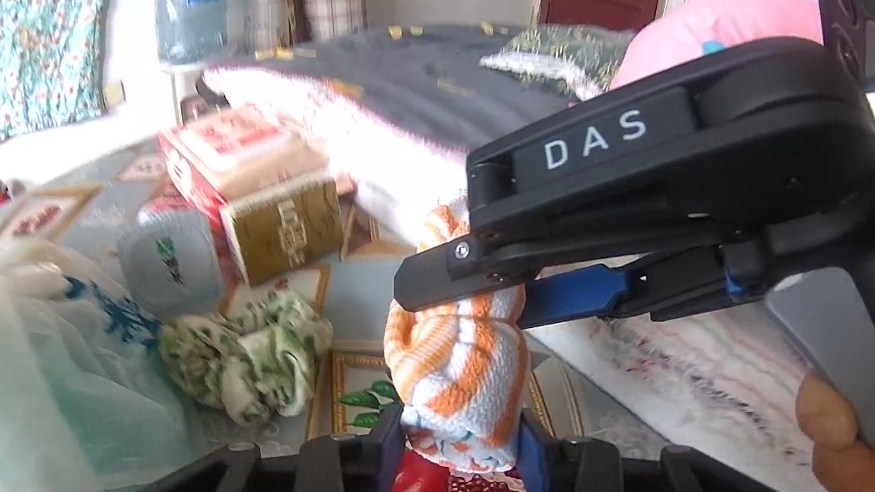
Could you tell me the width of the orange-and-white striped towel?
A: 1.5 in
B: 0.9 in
A

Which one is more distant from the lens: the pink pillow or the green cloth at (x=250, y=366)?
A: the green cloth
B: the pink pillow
B

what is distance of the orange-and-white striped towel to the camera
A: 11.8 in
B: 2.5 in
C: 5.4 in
C

